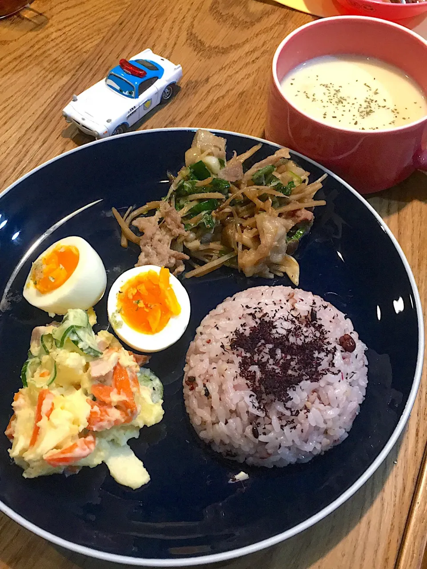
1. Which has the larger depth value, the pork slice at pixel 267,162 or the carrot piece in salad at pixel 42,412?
The farther one is the pork slice.
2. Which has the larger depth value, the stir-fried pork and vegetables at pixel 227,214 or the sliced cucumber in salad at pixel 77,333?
The farther one is the stir-fried pork and vegetables.
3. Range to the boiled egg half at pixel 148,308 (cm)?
That's 36.3cm.
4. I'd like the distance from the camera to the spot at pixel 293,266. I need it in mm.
Approximately 383mm.
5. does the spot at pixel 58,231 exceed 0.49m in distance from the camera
nope
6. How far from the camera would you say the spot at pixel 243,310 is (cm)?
Roughly 35.9cm from the viewpoint.
